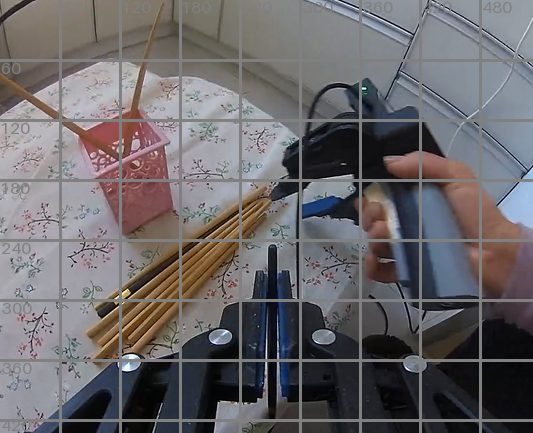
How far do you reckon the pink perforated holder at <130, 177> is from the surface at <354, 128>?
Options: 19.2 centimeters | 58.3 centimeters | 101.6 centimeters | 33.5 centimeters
19.2 centimeters
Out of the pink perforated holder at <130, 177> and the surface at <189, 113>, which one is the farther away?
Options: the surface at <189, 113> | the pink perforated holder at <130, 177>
the surface at <189, 113>
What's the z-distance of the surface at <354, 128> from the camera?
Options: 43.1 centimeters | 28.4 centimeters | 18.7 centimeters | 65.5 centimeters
18.7 centimeters
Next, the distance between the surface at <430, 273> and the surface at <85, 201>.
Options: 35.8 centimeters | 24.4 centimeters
35.8 centimeters
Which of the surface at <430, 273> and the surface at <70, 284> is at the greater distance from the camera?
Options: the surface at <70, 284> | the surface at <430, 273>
the surface at <70, 284>
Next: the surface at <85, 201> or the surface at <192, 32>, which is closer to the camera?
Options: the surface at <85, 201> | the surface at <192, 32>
the surface at <85, 201>
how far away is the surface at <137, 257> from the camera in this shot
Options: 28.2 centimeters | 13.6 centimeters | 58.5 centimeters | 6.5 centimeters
28.2 centimeters
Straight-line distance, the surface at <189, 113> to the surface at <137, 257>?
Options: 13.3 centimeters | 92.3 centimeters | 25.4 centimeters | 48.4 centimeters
25.4 centimeters
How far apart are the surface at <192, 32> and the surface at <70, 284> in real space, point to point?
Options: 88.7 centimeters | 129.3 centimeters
129.3 centimeters
